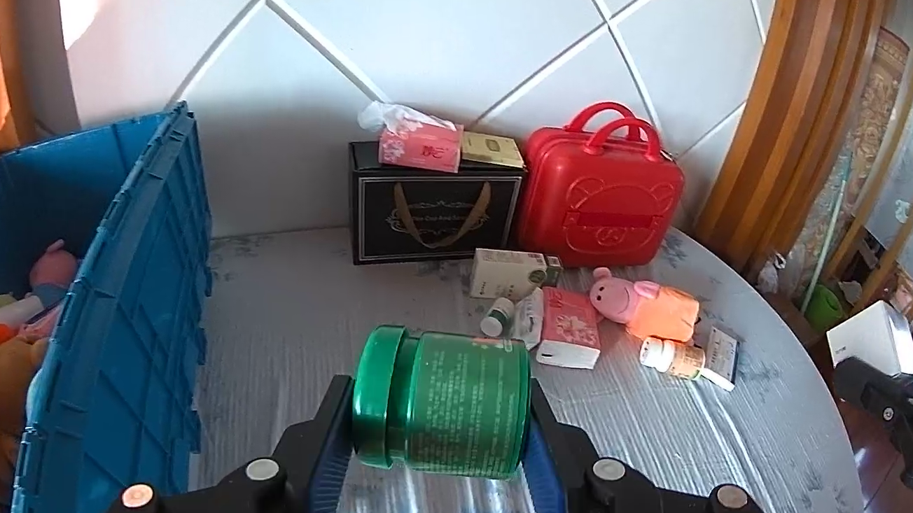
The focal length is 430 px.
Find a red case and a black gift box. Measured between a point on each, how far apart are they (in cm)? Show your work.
Red case: at (601, 204), depth ≈ 66.9 cm
Black gift box: at (432, 218), depth ≈ 68.7 cm
Offset across the image ≈ 28.4 cm
Depth offset = 68.7 - 66.9 = 1.8 cm
Straight-line distance = sqrt(offset across the image^2 + depth offset^2) = sqrt(28.4^2 + 1.8^2) = 28.5 cm
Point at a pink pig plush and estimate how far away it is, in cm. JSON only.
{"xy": [642, 303], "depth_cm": 61.2}
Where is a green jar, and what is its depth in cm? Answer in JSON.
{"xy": [446, 399], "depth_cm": 9.9}
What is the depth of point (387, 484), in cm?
45.1
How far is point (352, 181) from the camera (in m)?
0.628
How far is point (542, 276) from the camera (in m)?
0.671
